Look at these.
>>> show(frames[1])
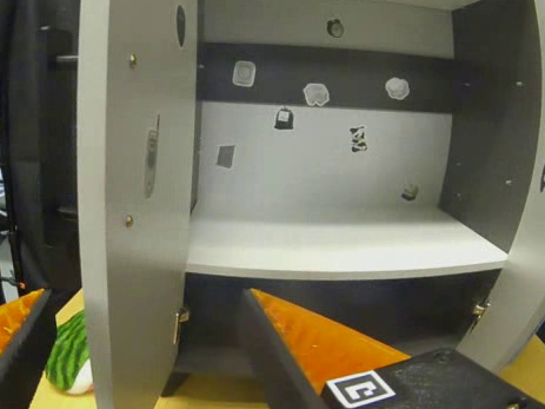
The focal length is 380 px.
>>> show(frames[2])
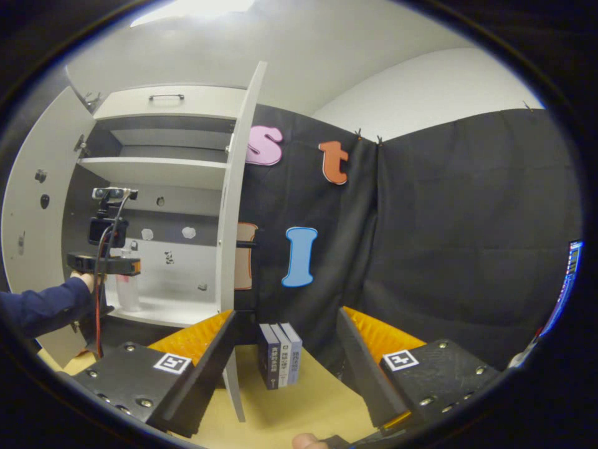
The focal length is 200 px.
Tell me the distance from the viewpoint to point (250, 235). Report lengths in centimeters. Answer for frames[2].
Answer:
About 83.6 cm.
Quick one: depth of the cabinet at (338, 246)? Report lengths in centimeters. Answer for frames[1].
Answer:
Roughly 52.8 cm from the viewpoint.
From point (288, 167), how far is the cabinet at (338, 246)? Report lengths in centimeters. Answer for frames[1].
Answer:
It comes to 23.5 cm.
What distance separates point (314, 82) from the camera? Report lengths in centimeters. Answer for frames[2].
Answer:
About 156.9 cm.
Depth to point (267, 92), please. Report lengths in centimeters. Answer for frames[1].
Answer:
Looks like 65.3 cm.
